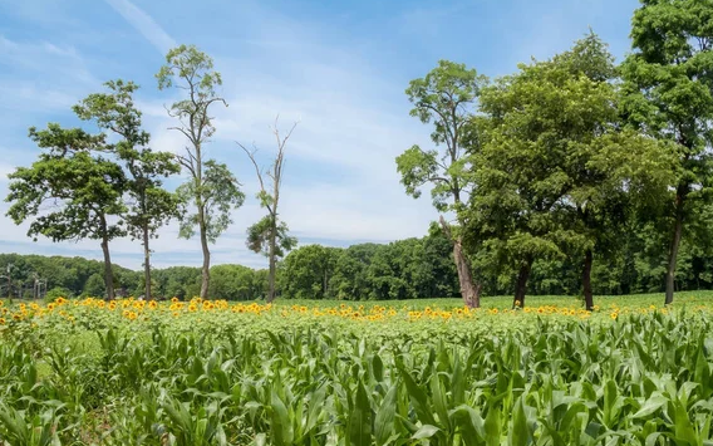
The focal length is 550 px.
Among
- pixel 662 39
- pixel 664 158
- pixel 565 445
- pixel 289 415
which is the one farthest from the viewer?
pixel 662 39

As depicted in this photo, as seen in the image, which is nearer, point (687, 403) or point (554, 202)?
point (687, 403)

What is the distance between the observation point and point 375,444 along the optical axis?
8.44ft

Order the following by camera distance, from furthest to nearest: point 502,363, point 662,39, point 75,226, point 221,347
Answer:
point 75,226, point 662,39, point 221,347, point 502,363

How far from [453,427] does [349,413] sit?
1.68 feet

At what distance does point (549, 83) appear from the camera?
761 inches

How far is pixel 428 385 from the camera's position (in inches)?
144

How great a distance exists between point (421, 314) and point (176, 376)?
7294mm

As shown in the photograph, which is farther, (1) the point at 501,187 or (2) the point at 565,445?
(1) the point at 501,187

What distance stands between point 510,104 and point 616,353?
60.3 feet

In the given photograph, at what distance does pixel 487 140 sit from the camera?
21228 millimetres

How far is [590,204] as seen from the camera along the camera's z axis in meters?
18.0

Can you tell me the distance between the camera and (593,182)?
726 inches

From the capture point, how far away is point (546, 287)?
63.6 meters

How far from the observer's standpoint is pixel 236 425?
3.81 m

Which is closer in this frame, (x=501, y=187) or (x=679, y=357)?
(x=679, y=357)

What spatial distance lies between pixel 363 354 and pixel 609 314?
27.3 feet

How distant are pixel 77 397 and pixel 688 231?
23.0 metres

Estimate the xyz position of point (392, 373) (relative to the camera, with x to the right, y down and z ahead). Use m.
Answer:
(0.24, 1.03, 3.74)

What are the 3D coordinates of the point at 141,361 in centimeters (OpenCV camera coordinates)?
(-204, 131, 522)

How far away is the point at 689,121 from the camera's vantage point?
67.0ft

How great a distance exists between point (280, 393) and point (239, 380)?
4.01ft

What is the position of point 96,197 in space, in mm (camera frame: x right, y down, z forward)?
(-12495, -1205, 26290)
